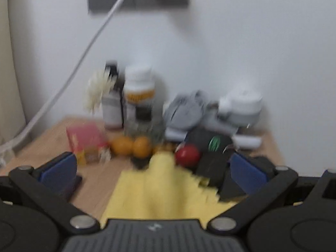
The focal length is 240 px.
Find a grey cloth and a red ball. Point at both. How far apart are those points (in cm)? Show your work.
Grey cloth: pixel (187, 111), depth ≈ 31.0 cm
Red ball: pixel (187, 154), depth ≈ 26.8 cm
Gap in the image plane ≈ 4.8 cm
Depth gap = 31.0 − 26.8 = 4.2 cm
Total distance = √(gap in the image plane² + depth gap²) = √(4.8² + 4.2²) = 6.4 cm
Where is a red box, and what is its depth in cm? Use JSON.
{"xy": [87, 142], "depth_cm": 30.8}
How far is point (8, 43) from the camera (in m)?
0.390
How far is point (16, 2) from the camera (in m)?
0.382
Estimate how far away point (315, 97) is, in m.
0.317
